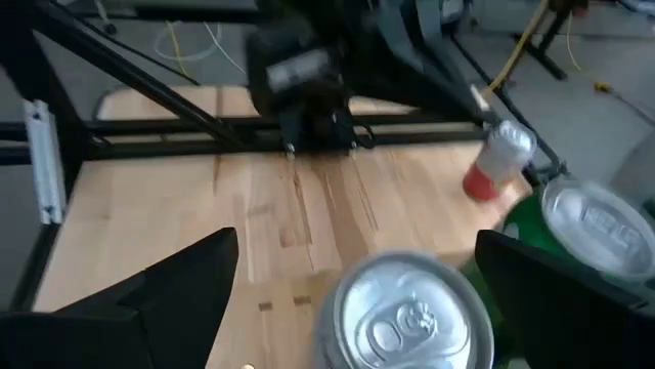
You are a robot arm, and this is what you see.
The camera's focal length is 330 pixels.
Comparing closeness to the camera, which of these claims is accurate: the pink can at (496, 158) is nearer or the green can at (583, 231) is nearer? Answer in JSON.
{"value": "the green can is nearer"}
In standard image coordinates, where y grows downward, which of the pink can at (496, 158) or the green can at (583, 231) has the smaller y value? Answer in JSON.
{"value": "the pink can"}
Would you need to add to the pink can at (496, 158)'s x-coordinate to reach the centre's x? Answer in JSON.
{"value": "no"}
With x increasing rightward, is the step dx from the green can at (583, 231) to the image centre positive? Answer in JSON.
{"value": "no"}
